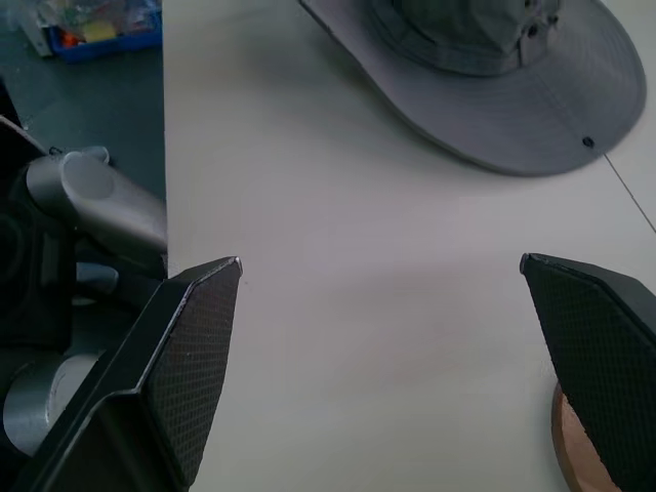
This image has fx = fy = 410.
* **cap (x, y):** column 492, row 62
